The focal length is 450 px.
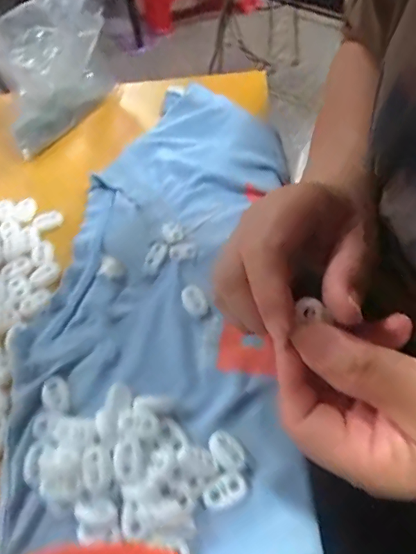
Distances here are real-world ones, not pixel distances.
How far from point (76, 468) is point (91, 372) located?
0.060 meters

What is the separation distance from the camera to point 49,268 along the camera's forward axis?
0.318 meters

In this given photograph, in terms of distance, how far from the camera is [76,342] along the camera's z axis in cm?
28.4

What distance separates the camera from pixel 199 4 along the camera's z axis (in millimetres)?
2095

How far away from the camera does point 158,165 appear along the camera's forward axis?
1.218ft

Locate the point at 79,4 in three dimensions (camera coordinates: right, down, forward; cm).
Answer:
(-10.9, -23.0, 39.5)

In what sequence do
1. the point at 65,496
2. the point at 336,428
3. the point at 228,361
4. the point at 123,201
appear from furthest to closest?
the point at 123,201
the point at 228,361
the point at 65,496
the point at 336,428

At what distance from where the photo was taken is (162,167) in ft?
1.209

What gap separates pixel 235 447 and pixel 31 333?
148mm

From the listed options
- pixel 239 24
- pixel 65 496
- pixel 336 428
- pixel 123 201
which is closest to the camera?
pixel 336 428

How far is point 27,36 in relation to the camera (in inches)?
14.74

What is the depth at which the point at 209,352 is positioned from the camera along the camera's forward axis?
27.0 cm

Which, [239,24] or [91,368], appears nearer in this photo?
[91,368]

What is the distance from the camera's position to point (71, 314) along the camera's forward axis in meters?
0.296

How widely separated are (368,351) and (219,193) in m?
0.199

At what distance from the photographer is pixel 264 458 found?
0.761 feet

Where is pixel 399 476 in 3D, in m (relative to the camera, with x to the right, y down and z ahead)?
(0.074, 0.077, 0.170)

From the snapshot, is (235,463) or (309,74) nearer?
(235,463)

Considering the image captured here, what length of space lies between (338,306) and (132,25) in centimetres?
171.0

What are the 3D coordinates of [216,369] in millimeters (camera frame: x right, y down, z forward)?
(5, 54, 263)

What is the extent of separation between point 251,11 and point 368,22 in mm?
1069

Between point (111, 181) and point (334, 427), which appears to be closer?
point (334, 427)

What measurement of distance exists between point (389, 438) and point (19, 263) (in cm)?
26.1
